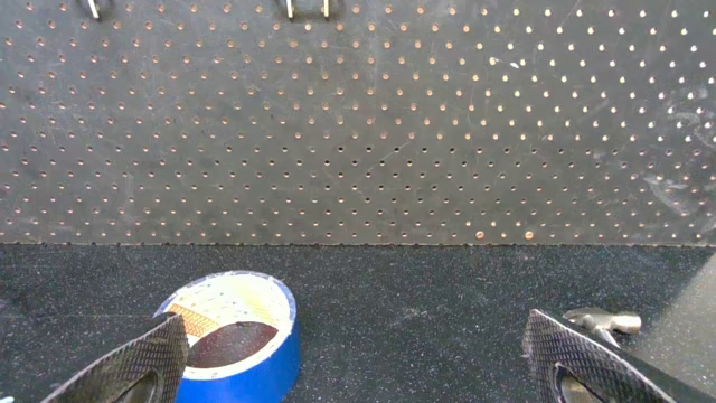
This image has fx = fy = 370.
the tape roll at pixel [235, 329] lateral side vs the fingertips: left
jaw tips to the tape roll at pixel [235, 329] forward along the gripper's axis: 0.132 meters
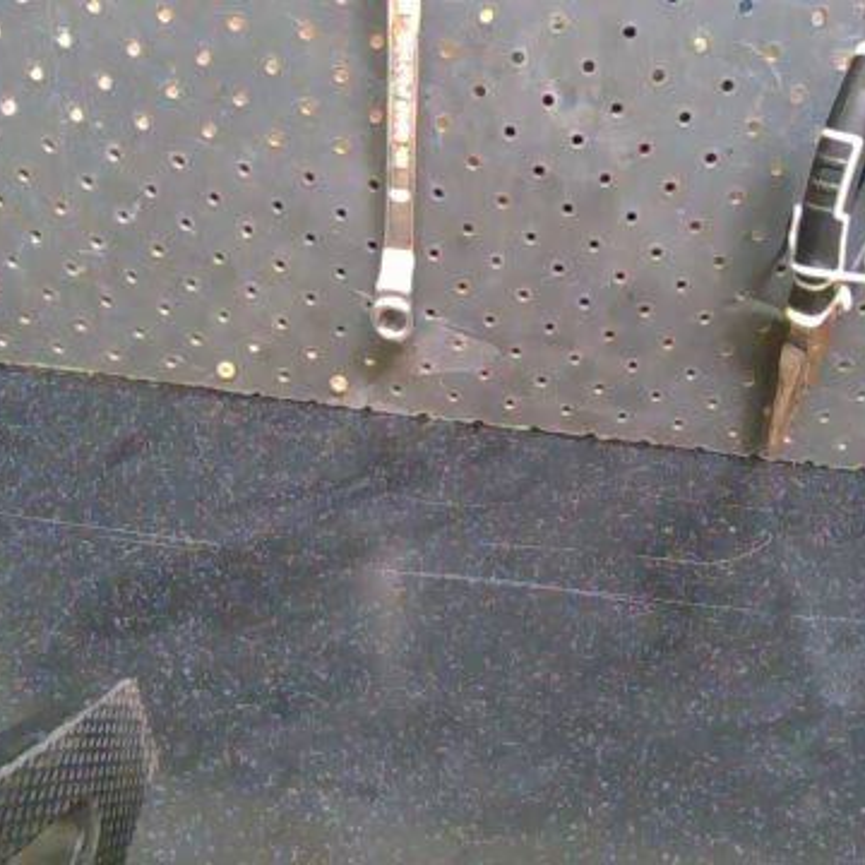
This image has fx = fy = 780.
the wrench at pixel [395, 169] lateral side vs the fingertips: left
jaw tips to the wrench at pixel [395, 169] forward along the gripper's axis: 0.235 meters
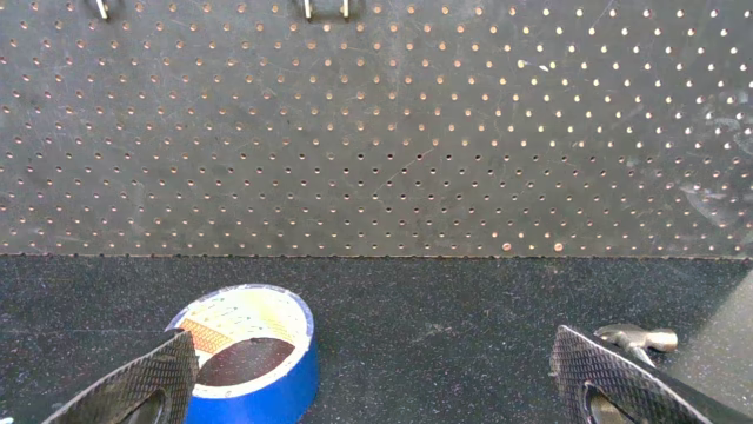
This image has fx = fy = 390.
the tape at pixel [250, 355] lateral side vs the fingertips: left
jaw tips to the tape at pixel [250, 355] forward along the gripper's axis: 0.125 meters
